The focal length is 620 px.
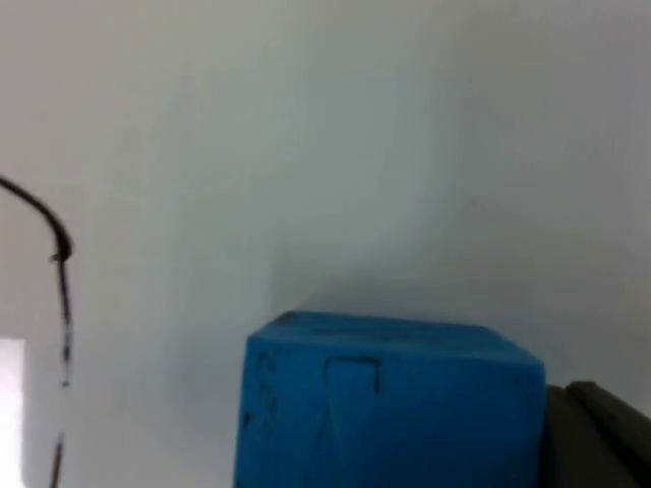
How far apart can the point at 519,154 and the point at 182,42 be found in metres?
0.088

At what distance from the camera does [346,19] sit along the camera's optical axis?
0.154 m

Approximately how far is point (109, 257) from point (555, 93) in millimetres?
117

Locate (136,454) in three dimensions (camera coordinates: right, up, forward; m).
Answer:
(-0.048, -0.049, 0.159)

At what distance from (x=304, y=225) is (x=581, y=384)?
0.237 ft

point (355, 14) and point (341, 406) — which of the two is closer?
point (341, 406)

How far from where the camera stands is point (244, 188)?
6.15 inches

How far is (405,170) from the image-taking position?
0.498 ft

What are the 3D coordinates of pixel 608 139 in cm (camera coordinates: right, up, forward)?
(6.7, 2.9, 14.7)

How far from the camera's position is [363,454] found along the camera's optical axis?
0.324 feet

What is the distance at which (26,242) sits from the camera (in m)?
0.163

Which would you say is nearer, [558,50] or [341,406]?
[341,406]

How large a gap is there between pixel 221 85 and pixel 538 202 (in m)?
0.083

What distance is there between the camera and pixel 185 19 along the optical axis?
15.8 cm

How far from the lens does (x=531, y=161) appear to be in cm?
14.9

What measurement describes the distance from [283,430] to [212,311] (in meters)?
0.062

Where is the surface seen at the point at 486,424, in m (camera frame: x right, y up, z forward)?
(0.025, -0.026, 0.098)

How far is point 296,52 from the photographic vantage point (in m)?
0.155

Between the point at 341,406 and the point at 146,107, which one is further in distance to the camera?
the point at 146,107

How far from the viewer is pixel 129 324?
15.9 cm

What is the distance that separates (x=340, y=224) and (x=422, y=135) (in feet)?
0.097
